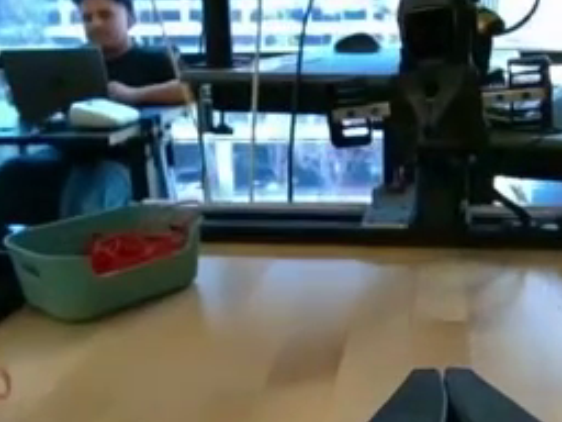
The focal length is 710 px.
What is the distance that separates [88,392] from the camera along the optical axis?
1.563 ft

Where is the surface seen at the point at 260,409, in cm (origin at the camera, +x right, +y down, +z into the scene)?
(-1.2, 12.4, 43.9)

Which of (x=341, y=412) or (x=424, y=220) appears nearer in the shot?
(x=341, y=412)

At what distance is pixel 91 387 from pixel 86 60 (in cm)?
188.6

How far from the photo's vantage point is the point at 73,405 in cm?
45.9

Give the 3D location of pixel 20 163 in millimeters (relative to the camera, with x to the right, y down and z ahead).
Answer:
(-812, -142, 2405)

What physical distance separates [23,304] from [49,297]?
58mm

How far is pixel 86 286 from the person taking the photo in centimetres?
57.2

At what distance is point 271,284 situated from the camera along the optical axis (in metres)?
0.64

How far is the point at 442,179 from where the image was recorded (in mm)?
726

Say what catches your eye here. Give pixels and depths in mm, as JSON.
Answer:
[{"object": "table", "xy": [308, 379], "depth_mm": 473}]

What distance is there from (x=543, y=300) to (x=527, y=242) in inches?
5.47

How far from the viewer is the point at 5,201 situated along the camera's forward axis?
2.39 metres

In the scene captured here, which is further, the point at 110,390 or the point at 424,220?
the point at 424,220

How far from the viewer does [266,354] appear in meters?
0.51

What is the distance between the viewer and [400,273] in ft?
2.14

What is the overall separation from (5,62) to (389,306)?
1959 mm

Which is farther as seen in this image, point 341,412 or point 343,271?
point 343,271
